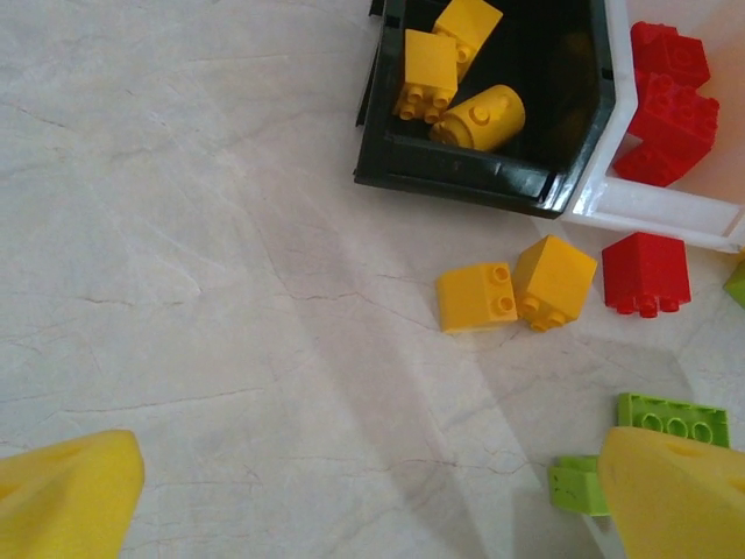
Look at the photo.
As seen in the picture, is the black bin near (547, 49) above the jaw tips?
yes
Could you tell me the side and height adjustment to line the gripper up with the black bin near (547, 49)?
right: 4.5 in / up: 3.1 in
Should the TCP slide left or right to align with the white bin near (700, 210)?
right
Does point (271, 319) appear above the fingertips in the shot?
yes
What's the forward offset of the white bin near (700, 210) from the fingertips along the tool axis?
7.4 in
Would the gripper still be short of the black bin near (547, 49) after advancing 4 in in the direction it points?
yes
